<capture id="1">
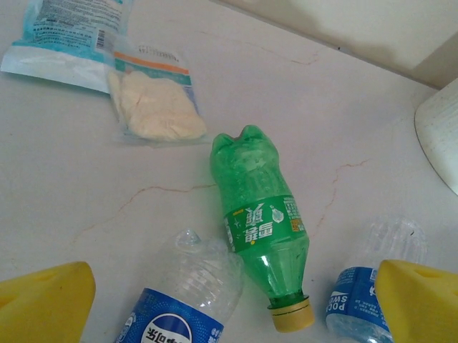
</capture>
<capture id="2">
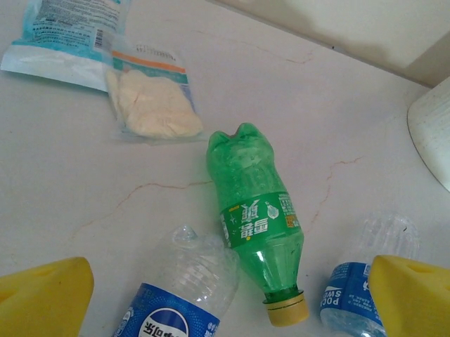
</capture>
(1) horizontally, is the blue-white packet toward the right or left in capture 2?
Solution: left
